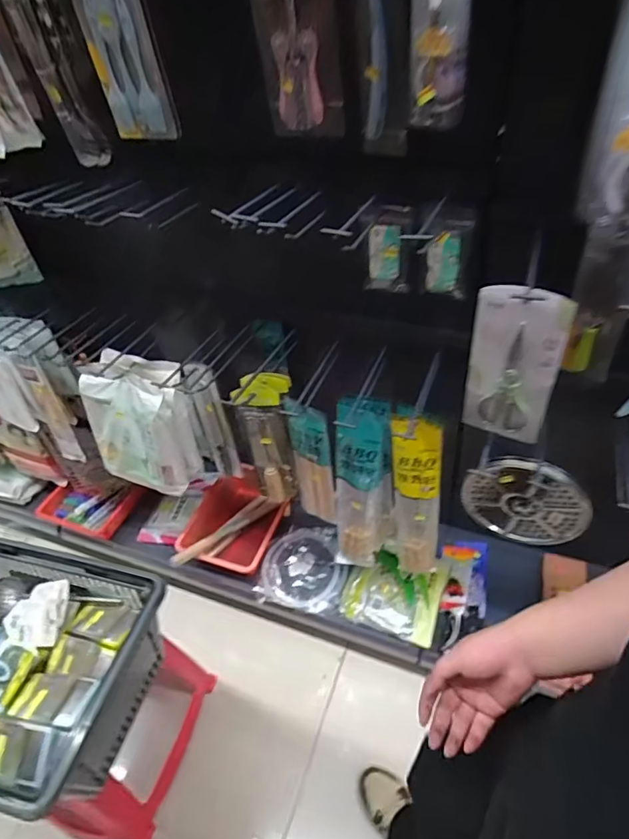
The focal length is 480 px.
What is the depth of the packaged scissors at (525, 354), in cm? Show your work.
Edges: (530, 287), (491, 434)
Real span across the line of sight ≈ 22.3 cm
Span in the image = √((530 - 491)² + (434 - 287)²) = 152 px
Depth = focal length × real span / span in the image = 480 × 22.3 / 152 = 70.4 cm
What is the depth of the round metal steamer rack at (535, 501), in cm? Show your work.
Edges: (462, 484), (592, 518)
Real span across the line of sight ≈ 25.2 cm
Span in the image = √((592 - 462)² + (518 - 484)²) = 134 px
Depth = focal length × real span / span in the image = 480 × 25.2 / 134 = 90.3 cm
